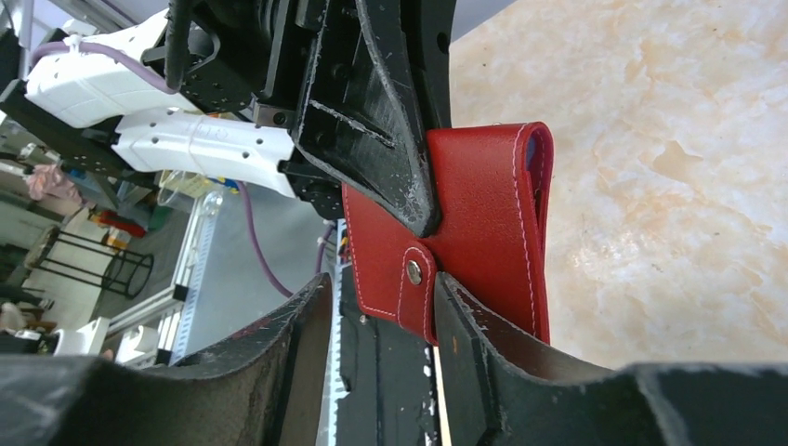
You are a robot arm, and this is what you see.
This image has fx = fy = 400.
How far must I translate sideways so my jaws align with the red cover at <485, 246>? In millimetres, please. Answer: 32 millimeters to the right
